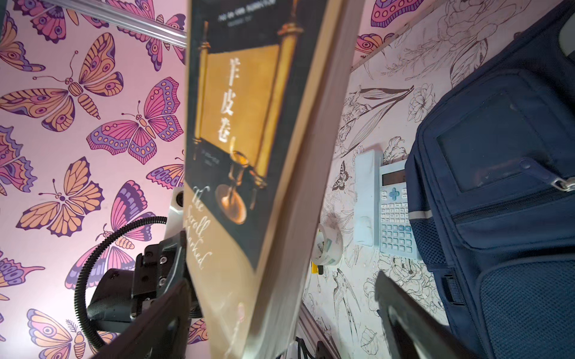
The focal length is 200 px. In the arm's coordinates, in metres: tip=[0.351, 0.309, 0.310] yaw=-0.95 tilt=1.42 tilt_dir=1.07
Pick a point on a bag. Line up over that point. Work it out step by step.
Bag: pixel (490, 166)
Going straight down, the gripper lands: right of the image
Offset right in the image ≈ 0.013 m (measured in the arm's xy plane; from this camera angle, the point appears left of the landing spot)
Offset up in the image ≈ 0.121 m
Image right, in the arm's axes = (cos(yaw), sin(yaw)) = (cos(-0.95), sin(-0.95)) = (0.582, -0.813)
Image up, in the arm's axes = (-sin(yaw), cos(yaw)) = (0.813, 0.582)
Move = offset right × image right + offset up × image up = 0.013 × (0.582, -0.813) + 0.121 × (0.813, 0.582) = (0.106, 0.060) m
Goal = tip + move = (0.351, 0.309) + (0.106, 0.060) = (0.457, 0.369) m
Distance to move = √(0.106² + 0.060²) = 0.122 m
Lined up to begin with (within 0.02 m)? 0.122 ≥ 0.02, so no
